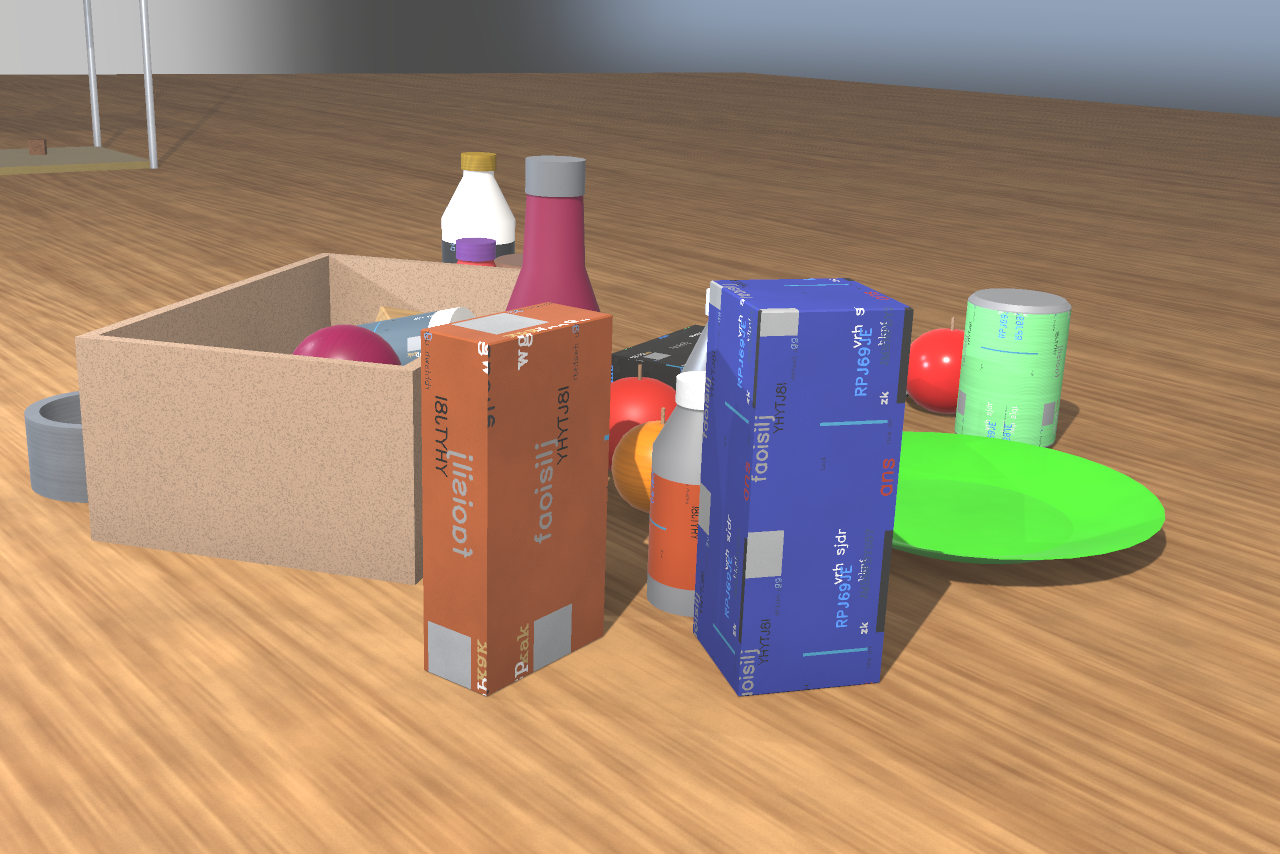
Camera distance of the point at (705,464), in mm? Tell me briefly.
I'd say 686 millimetres.
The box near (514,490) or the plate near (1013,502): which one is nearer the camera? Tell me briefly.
The box is closer.
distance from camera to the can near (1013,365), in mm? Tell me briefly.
It's roughly 1014 millimetres from the lens.
